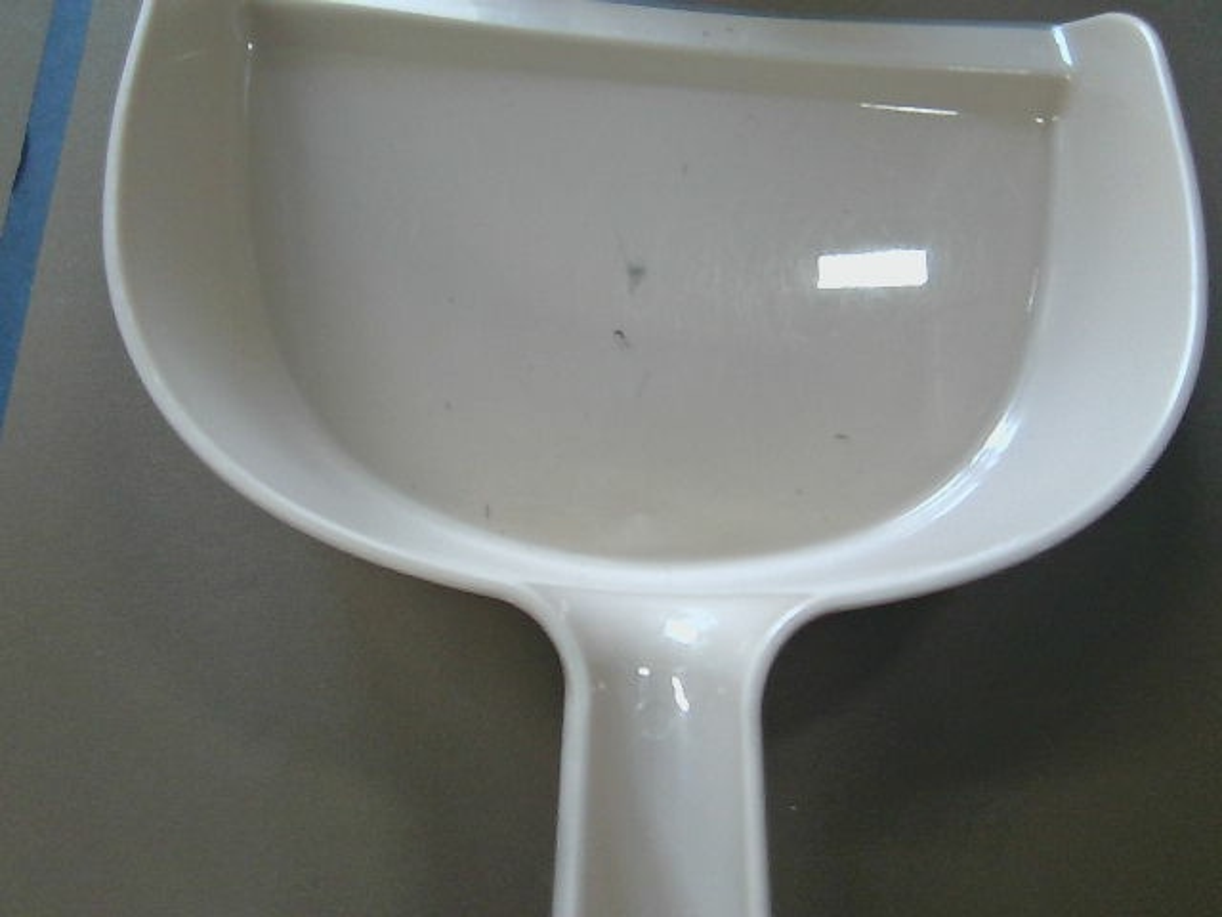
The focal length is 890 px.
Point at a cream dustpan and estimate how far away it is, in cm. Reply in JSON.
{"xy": [676, 333], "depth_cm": 21.4}
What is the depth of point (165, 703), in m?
0.19
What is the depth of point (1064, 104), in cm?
23.3
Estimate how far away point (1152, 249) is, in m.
0.20
